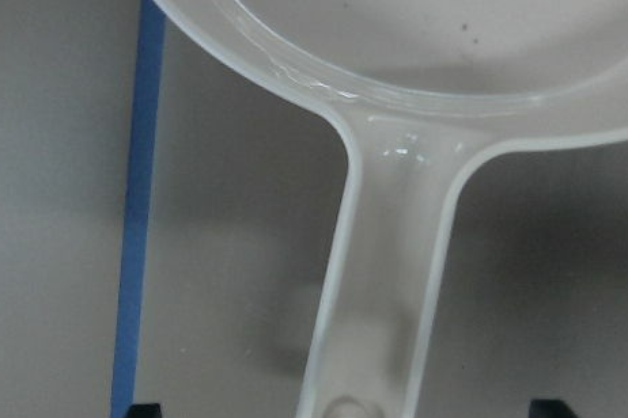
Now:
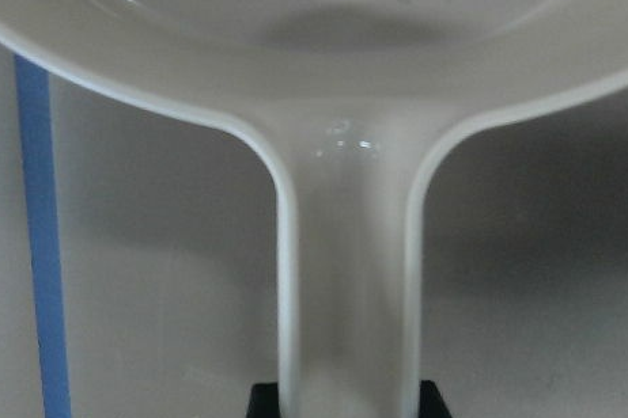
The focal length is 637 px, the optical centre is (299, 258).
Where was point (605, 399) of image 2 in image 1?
[623, 363]
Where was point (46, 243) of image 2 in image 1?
[140, 178]
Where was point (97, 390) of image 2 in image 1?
[164, 317]
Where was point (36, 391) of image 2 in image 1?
[111, 314]
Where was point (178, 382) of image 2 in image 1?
[237, 314]
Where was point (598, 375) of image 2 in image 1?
[617, 338]
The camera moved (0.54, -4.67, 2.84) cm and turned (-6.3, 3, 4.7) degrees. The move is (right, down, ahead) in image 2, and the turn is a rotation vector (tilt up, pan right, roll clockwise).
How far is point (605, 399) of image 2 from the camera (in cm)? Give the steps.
In image 1: (623, 363)
Lens distortion: small
Without the rotation = (623, 363) rotated by (6.3, -3, -4.7) degrees = (584, 266)
Shift in y = 266 - 399 = -133 px
Pixels from centre = 266 - 258 = 8 px
Depth = (focal length * move down - pixels from centre * move ahead) / shift = (637 * (-4.67) - 8 * 2.84) / (-133) = (-2974.79 - 22.72) / (-133) = -2997.51 / (-133) = 22.5 cm
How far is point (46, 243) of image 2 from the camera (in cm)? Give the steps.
In image 1: (140, 178)
Lens distortion: small
Without the rotation = (140, 178) rotated by (6.3, -3, -4.7) degrees = (91, 119)
Shift in y = 119 - 243 = -124 px
Pixels from centre = 119 - 258 = -139 px
Depth = (focal length * move down - pixels from centre * move ahead) / shift = (637 * (-4.67) - (-139) * 2.84) / (-124) = (-2974.79 - (-394.76)) / (-124) = -2580.03 / (-124) = 20.8 cm
